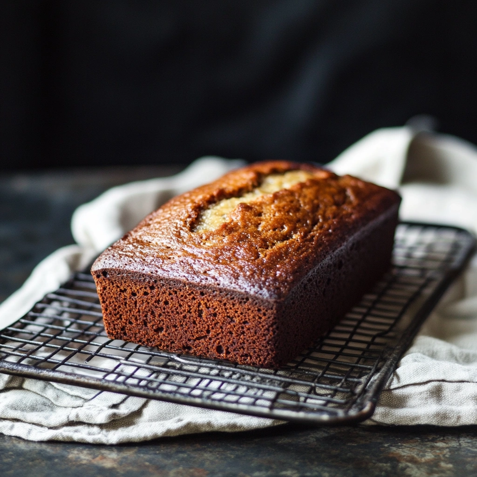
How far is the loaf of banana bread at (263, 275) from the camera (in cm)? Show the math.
Edges: (93, 263), (390, 263)
True span ≈ 16.6 cm
Span in the image = 390 - 93 = 297 px
Focal length ≈ 1510 px
Depth = focal length · true span / span in the image = 1510 · 16.6 / 297 = 84.4 cm
